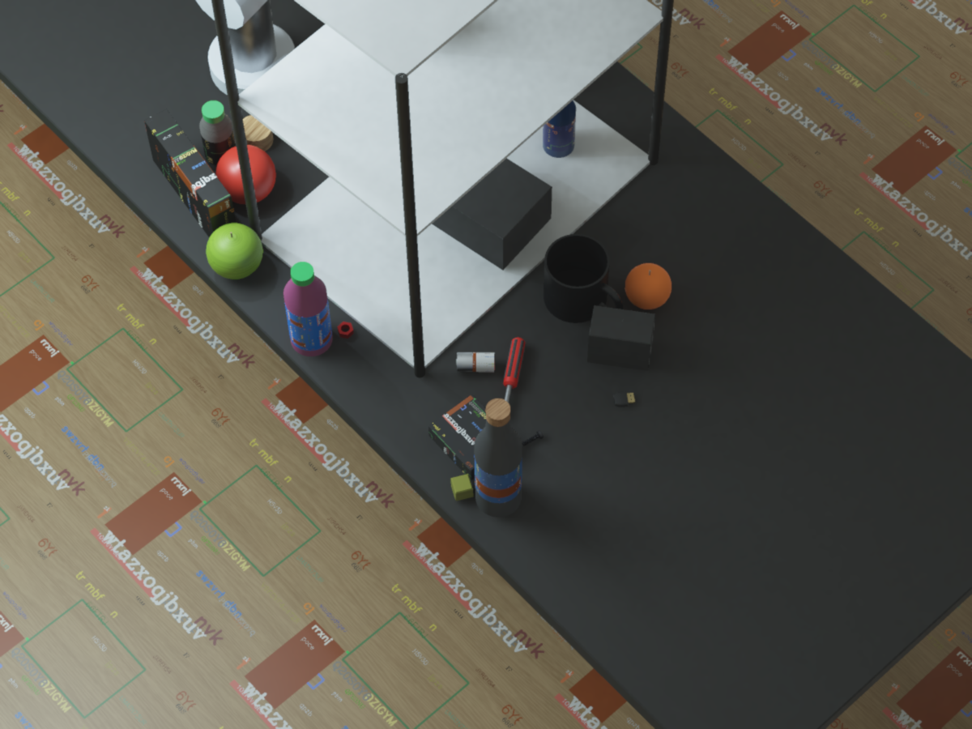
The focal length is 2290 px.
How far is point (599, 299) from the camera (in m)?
3.08
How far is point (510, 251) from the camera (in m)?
3.13
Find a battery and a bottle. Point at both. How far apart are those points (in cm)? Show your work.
Battery: at (475, 361), depth ≈ 305.2 cm
Bottle: at (215, 133), depth ≈ 316.9 cm
Offset in the image plane ≈ 48.0 cm
Depth offset = 316.9 - 305.2 = 11.7 cm
Distance = √(offset in the image plane² + depth offset²) = √(48.0² + 11.7²) = 49.4 cm
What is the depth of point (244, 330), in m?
3.92
